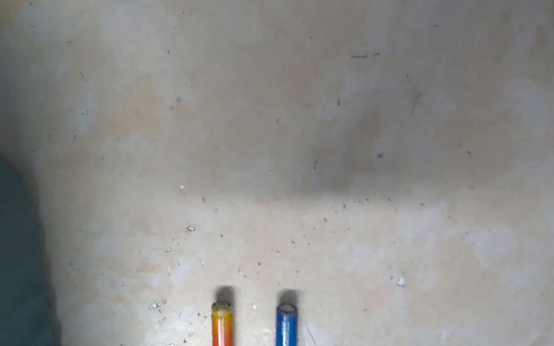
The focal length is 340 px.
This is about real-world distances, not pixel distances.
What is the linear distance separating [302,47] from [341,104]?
0.029m

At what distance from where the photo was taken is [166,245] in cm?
15.4

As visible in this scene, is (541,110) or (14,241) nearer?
(14,241)

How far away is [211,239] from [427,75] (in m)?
0.117

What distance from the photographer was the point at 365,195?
16.2cm

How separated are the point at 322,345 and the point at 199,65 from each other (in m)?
0.135

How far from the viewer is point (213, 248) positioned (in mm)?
157

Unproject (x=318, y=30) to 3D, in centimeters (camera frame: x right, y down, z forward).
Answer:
(1.7, -5.7, 15.6)

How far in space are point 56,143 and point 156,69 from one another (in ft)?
0.188

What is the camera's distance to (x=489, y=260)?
16.9 centimetres

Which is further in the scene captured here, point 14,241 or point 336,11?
point 336,11

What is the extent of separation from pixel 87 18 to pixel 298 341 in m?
0.171

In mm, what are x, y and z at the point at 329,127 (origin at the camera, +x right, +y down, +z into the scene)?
(22, -19, 159)

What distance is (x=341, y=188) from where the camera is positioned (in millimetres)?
161

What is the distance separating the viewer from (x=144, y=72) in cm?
15.0

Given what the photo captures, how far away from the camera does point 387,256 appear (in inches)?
6.48

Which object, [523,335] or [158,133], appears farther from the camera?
[523,335]

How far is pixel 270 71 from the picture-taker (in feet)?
0.509

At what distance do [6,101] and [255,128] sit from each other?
0.384ft

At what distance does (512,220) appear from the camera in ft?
0.555

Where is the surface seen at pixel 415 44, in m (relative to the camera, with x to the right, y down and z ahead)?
(0.058, -0.051, 0.161)
